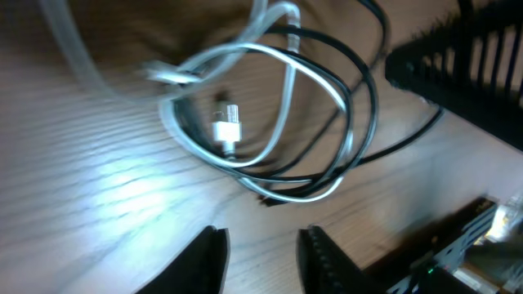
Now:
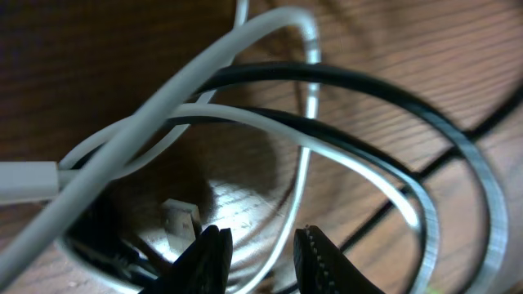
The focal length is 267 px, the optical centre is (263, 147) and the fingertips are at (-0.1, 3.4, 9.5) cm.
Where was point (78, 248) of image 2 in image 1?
[178, 115]
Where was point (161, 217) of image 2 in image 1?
[216, 110]
